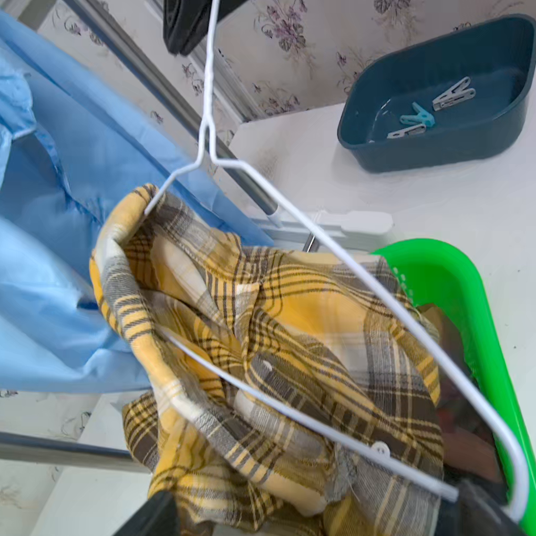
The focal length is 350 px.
on the wrist cam picture how far up or down is the plaid shirt at (x=308, y=531) from where the fingers aim
I need it in metres. Reply in plain English.

In the gripper's frame, the plaid shirt at (x=308, y=531) sits relative to its pointing line, up or down, at 0.145m down.

How far is the green basket at (x=441, y=281) from me, looking through this camera in metres? Reply in plain English.

From the viewpoint of this photo, the green basket at (x=441, y=281) is 0.333m away.

Checking alignment with the green basket at (x=441, y=281): does the arm go left or right? Reply in plain English.

With the gripper as reference, the green basket at (x=441, y=281) sits to the right.

Could you work out how far sideways the hand must move to line up with the plaid shirt at (x=308, y=531) in metres? Reply in plain English.

Compared with the fingertips, the plaid shirt at (x=308, y=531) sits off to the side by 0.006m to the left.

What's the range from the camera to the plaid shirt at (x=308, y=531) in metres? Reply in plain English.

The distance from the camera to the plaid shirt at (x=308, y=531) is 0.237m.

